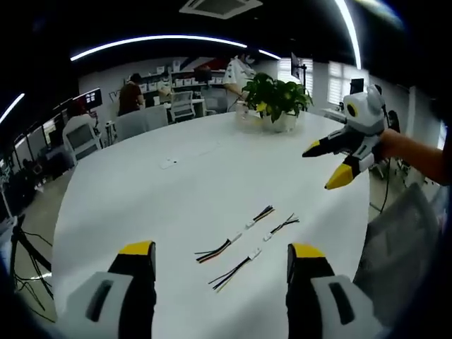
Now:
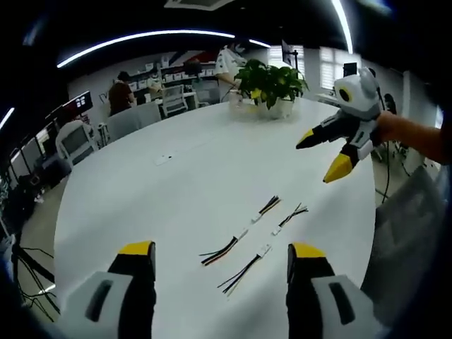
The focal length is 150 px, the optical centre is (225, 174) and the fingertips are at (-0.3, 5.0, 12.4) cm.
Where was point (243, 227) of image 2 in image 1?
[237, 231]
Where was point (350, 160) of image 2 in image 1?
[351, 170]
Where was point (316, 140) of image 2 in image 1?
[322, 151]
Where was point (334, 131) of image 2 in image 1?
[339, 144]
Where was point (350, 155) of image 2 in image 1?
[352, 165]
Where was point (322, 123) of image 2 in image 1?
[328, 135]
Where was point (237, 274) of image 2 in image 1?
[227, 273]
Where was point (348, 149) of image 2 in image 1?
[350, 160]
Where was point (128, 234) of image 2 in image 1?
[128, 232]
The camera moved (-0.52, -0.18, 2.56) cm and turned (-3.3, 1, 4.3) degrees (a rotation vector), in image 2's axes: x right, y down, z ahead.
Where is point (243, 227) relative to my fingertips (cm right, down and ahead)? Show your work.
Same point in image 1: (237, 231)
Lens distortion: small
Corrected for the turn = (237, 231) rotated by (3.3, -1, -4.3) degrees = (238, 220)
Parallax in y = 220 - 227 = -7 px, too small to triangulate
Depth ≈ 24.5 cm
Right of the camera ≈ 3.2 cm
Down from the camera ≈ 9.0 cm
From the fingertips = (right, down, depth) - fingertips = (3.2, 9.0, 24.5) - (-0.3, 5.0, 12.4) = (3.5, 4.0, 12.1) cm
Between the fingers? no
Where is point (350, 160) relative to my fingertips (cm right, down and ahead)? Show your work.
Same point in image 1: (351, 170)
Lens distortion: too large to triangulate
Depth ≈ 15.6 cm
Right of the camera ≈ 17.9 cm
Down from the camera ≈ -2.0 cm
From the fingertips = (right, down, depth) - fingertips = (17.9, -2.0, 15.6) - (-0.3, 5.0, 12.4) = (18.2, -7.0, 3.2) cm
Between the fingers? no
